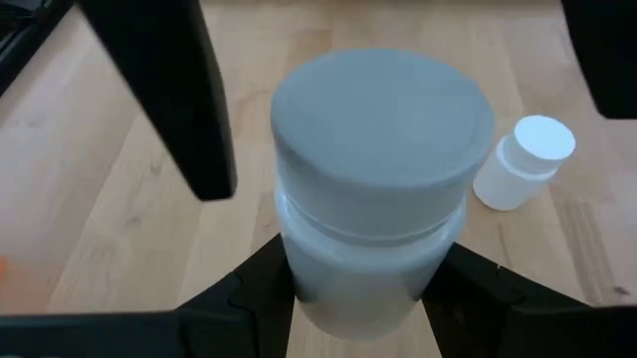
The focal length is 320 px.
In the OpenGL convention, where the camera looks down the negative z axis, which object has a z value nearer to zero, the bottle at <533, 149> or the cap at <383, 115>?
the cap
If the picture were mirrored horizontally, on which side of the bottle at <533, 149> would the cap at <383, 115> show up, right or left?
right
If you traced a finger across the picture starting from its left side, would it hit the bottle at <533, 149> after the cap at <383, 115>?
yes
